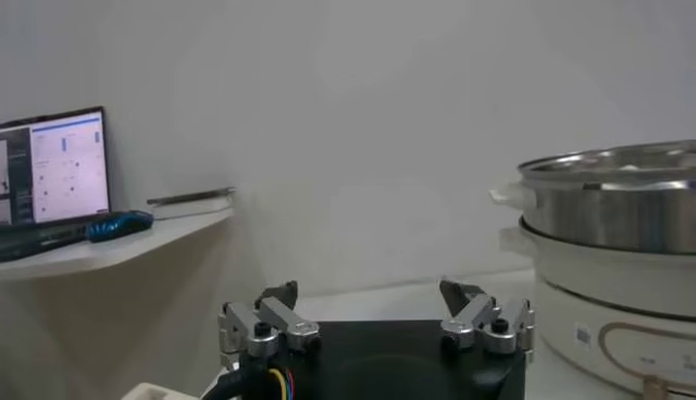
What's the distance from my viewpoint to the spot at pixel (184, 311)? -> 0.783m
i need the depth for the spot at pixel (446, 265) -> 0.717m
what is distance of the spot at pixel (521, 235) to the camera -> 0.423m
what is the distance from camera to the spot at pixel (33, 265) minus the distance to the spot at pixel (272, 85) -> -0.287m
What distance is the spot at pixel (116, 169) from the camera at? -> 0.736m
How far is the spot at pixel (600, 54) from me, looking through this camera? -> 0.628m
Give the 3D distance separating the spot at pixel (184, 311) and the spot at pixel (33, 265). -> 0.420m
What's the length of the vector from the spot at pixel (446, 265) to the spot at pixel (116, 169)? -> 0.706m
